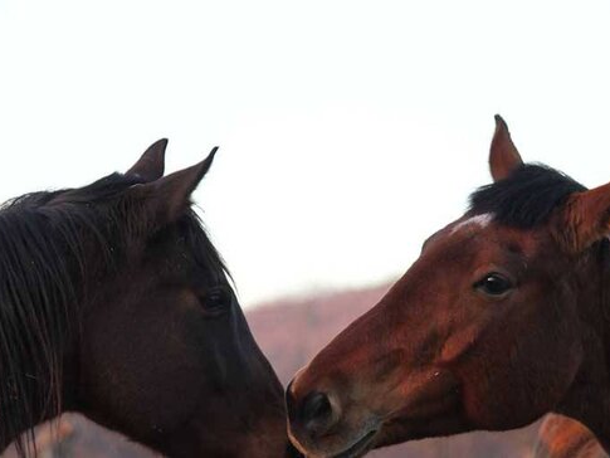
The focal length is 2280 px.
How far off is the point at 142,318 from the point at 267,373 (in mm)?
887

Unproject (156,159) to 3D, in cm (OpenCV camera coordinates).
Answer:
(-73, -34, 1117)

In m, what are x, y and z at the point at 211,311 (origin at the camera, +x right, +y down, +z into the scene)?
(-0.40, 0.35, 9.68)

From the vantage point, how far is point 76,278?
30.2 feet

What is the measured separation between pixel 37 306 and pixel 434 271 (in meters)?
1.68

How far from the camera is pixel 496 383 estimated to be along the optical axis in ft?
30.9

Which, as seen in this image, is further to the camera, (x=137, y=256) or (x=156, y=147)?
(x=156, y=147)

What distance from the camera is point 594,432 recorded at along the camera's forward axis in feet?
32.2

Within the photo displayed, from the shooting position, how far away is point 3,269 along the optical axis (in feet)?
29.3

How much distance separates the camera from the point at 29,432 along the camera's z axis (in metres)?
9.06

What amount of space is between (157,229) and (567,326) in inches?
69.1

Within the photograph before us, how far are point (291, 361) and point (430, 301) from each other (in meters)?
24.1

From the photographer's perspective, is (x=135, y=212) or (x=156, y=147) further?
(x=156, y=147)

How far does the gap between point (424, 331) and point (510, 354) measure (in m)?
0.37

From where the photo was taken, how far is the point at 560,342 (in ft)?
31.0

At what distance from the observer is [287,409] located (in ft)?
30.7

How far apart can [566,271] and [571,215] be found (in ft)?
0.79

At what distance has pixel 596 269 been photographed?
31.7ft

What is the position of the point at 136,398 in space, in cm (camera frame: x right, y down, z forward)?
(-69, 69, 936)

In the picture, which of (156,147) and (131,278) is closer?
(131,278)

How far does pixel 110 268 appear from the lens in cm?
933
